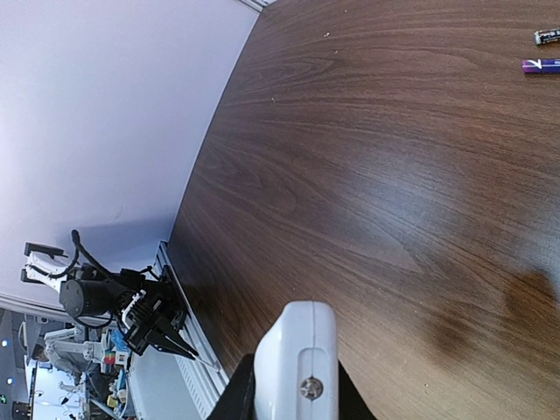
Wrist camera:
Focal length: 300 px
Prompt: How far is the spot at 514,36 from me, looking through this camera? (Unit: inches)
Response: roughly 6.8 inches

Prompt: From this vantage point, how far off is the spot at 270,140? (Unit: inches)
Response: roughly 17.5 inches

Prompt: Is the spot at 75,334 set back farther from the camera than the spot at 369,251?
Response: yes

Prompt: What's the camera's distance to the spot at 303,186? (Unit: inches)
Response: roughly 14.0 inches

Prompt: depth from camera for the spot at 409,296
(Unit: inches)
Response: roughly 8.5 inches

